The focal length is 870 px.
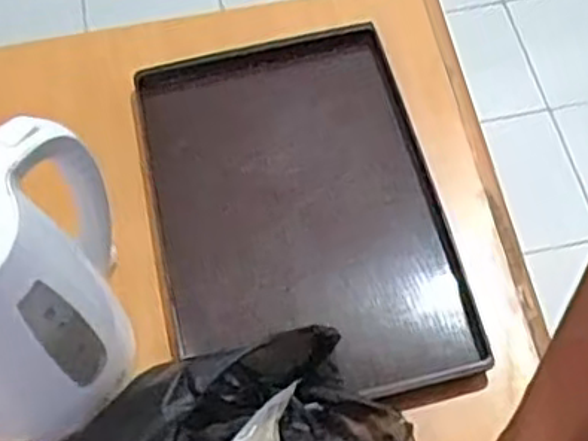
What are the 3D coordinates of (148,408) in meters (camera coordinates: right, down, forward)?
(-0.100, 0.130, 0.598)

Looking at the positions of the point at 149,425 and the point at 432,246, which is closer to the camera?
the point at 149,425

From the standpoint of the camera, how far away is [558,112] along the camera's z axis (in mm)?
1634

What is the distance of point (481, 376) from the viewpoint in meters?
0.665

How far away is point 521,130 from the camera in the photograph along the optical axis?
1.598m

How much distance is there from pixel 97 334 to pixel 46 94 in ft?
1.034

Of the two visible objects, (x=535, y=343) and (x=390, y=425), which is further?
(x=535, y=343)

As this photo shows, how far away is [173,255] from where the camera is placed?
0.740 meters

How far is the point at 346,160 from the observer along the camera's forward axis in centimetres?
79.6

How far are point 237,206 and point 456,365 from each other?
0.779ft

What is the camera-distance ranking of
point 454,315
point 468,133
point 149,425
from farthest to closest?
point 468,133
point 454,315
point 149,425

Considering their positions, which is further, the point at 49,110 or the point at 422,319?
the point at 49,110

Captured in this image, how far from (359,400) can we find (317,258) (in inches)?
5.63

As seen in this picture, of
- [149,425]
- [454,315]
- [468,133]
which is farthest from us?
[468,133]

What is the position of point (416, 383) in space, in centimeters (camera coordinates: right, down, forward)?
(9.3, 12.4, 65.7)

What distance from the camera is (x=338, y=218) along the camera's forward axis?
2.526 ft

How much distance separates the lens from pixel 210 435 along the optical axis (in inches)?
25.28

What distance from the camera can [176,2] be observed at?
2.022 metres

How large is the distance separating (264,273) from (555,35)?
125.4 centimetres

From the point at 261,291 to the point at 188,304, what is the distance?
0.204 feet

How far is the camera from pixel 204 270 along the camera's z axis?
73.5 centimetres

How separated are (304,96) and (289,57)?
0.143 feet

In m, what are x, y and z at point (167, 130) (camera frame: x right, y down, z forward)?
(-0.115, -0.082, 0.793)
